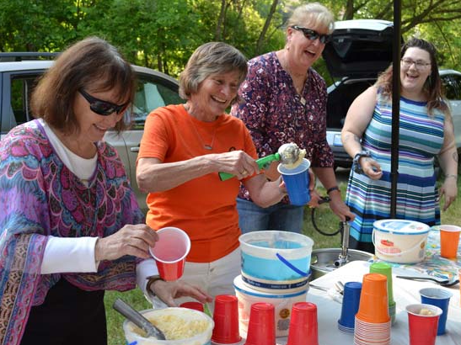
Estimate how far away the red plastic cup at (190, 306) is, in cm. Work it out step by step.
Endpoints: (181, 304), (204, 309)
Physical size: about 7.2 cm
Size in the image = sqrt((204 - 181)^2 + (309 - 304)^2) = 24 px
Focal length: about 590 px
Depth = focal length * physical size / size in the image = 590 * 7.2 / 24 = 177.0 cm
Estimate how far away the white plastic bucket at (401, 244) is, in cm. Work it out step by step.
Endpoints: (372, 239), (427, 239)
Physical size: about 23.6 cm
Size in the image = 427 - 372 = 55 px
Depth = focal length * physical size / size in the image = 590 * 23.6 / 55 = 253.2 cm
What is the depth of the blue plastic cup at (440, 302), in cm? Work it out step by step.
Endpoints: (438, 287), (438, 335)
Physical size: about 15.1 cm
Size in the image = 335 - 287 = 48 px
Depth = focal length * physical size / size in the image = 590 * 15.1 / 48 = 185.6 cm
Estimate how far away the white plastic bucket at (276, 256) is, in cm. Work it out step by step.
Endpoints: (241, 256), (311, 256)
Physical size: about 21.2 cm
Size in the image = 311 - 241 = 70 px
Depth = focal length * physical size / size in the image = 590 * 21.2 / 70 = 178.7 cm
